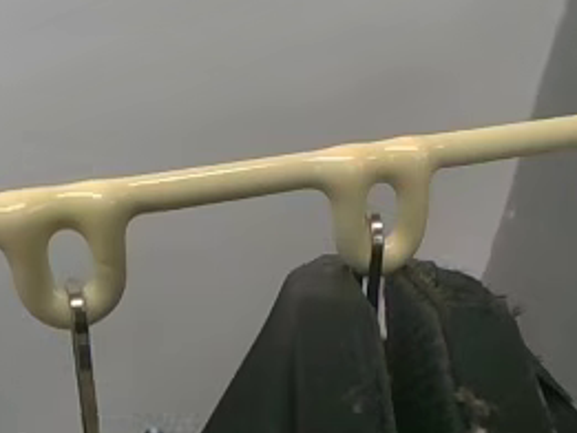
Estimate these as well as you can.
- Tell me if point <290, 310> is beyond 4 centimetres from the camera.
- Yep
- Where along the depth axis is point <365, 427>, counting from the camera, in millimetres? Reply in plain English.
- The distance from the camera to point <365, 427> is 67 millimetres.
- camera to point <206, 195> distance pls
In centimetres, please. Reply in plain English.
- Point <206, 195> sits 11.0 centimetres from the camera.
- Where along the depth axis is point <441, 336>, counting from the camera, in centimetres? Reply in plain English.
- Measured from the camera, point <441, 336> is 7.8 centimetres away.
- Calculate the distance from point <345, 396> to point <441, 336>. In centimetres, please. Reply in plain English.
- distance from point <345, 396> to point <441, 336> is roughly 1.3 centimetres
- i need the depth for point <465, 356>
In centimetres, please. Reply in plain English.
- Point <465, 356> lies at roughly 7.5 centimetres from the camera.
